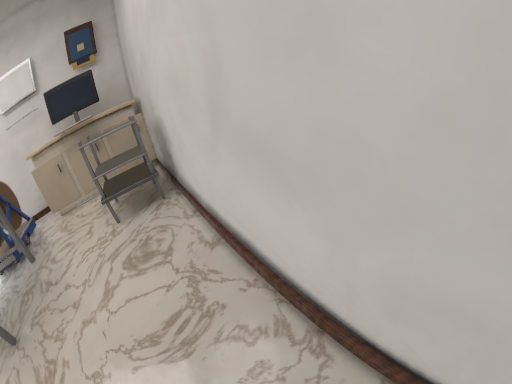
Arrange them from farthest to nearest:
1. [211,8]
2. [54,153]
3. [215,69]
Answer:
1. [54,153]
2. [215,69]
3. [211,8]

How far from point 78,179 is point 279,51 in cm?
223.8

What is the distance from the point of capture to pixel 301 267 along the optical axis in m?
0.502

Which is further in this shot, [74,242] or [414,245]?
[74,242]

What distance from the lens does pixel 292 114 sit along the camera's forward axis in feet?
0.980

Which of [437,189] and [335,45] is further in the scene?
[335,45]

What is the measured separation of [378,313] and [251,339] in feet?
1.278

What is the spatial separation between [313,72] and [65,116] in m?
2.402

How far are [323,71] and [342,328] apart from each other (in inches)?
22.46

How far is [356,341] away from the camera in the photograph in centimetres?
38.8

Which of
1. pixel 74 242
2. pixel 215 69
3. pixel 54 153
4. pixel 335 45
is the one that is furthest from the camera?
pixel 54 153

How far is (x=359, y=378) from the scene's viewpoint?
1.130 ft

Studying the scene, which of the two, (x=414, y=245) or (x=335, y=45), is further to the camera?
(x=414, y=245)

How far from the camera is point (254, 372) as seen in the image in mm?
428

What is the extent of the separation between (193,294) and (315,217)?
23.12 inches

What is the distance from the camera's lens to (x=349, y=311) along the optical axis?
1.321 ft

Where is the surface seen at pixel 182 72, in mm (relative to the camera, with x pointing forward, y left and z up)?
(559, 235, 382)

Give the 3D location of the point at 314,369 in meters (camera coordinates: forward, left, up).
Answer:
(0.405, -0.160, -0.486)

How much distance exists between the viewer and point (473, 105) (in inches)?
3.84

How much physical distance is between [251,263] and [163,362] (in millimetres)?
488

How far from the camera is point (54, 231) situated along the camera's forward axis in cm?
129.1

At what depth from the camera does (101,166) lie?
4.042 ft

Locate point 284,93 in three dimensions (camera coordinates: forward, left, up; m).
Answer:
(0.290, -0.043, 0.150)
